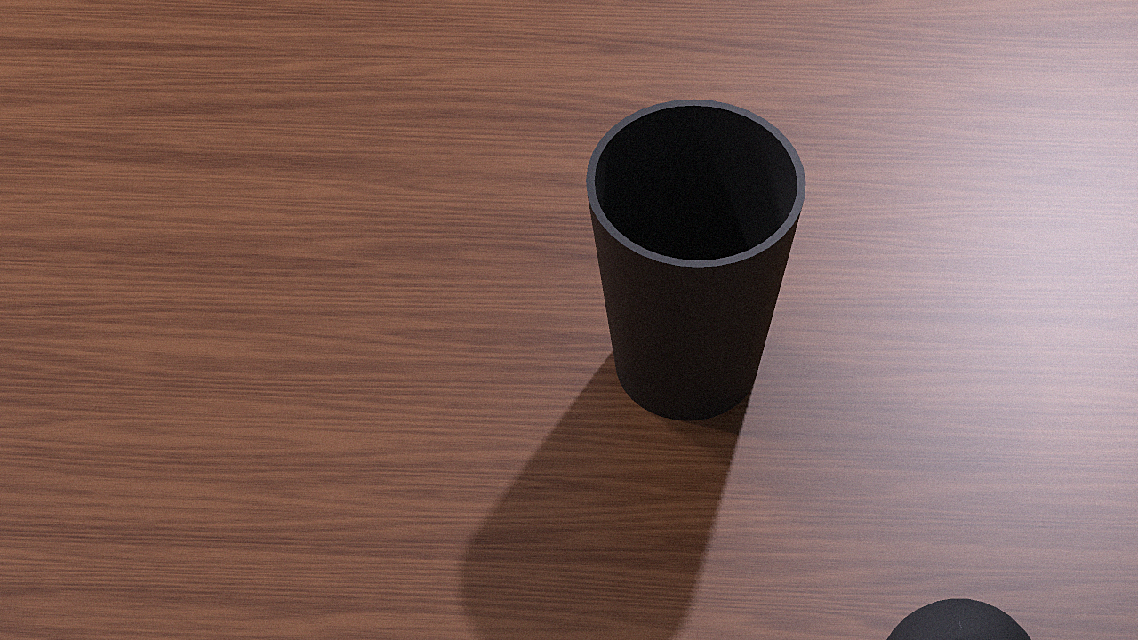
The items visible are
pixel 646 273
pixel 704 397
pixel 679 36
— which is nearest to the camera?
pixel 646 273

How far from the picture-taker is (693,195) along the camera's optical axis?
109.9 centimetres

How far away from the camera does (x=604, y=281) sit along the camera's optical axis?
1.072 metres

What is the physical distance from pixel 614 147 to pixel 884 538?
0.566ft

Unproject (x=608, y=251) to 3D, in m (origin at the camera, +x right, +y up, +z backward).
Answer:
(0.014, 0.024, -1.044)

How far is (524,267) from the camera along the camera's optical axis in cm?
115.9

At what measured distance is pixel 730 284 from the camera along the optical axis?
1036 millimetres

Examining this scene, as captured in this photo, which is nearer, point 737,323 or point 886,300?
point 737,323

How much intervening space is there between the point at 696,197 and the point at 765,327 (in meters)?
0.056

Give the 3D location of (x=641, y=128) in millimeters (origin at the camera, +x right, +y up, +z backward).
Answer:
(26, 69, -1068)

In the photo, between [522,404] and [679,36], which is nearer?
[522,404]

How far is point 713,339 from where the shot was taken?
1065mm

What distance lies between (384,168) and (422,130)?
25 mm

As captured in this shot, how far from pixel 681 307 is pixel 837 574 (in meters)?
0.115

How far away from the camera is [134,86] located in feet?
3.990

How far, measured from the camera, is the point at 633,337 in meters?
1.077

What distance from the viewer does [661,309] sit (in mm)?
1050
